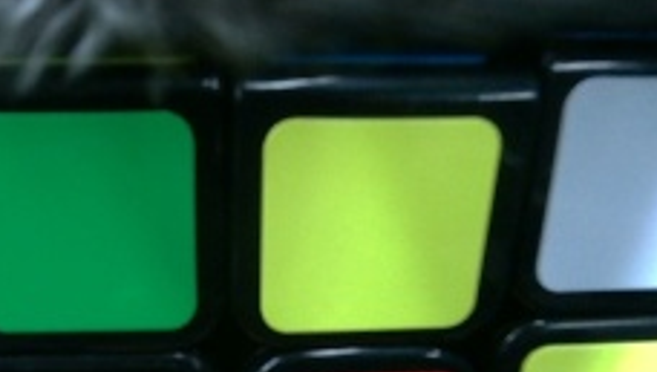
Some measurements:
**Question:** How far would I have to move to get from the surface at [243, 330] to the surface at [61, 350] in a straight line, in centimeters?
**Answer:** 1.8 cm

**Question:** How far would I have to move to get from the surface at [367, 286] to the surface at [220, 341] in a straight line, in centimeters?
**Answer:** 1.6 cm

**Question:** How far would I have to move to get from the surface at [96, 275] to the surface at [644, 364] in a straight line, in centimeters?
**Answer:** 5.6 cm

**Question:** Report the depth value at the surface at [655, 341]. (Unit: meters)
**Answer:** 0.067 m

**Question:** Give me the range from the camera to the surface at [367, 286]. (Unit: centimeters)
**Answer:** 6.2 cm

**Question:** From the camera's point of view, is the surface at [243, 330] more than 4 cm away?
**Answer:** yes

